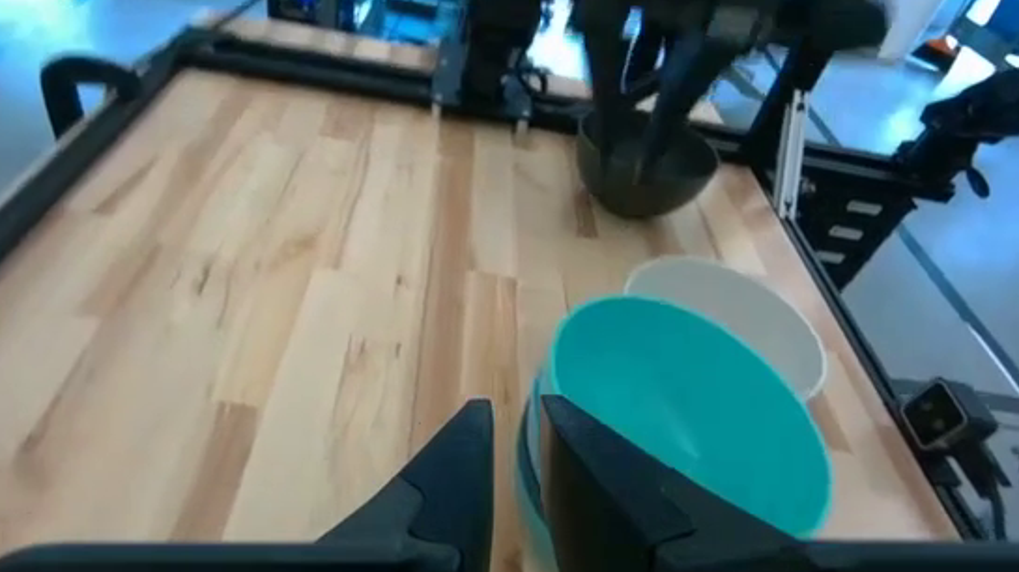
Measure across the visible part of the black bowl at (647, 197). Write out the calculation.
True span ≈ 14.6 cm
Edges: (578, 165), (717, 165)
Apparent span = 717 - 578 = 139 px
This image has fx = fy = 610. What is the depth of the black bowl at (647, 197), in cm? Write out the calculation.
Depth = focal length * true span / apparent span = 610 * 14.6 / 139 = 64.1 cm
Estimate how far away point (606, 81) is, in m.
0.297
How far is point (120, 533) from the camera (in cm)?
33.5
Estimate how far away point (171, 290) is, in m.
0.469
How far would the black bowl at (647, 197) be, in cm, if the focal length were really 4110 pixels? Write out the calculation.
Depth = focal length * true span / apparent span = 4110 * 14.6 / 139 = 431.7 cm
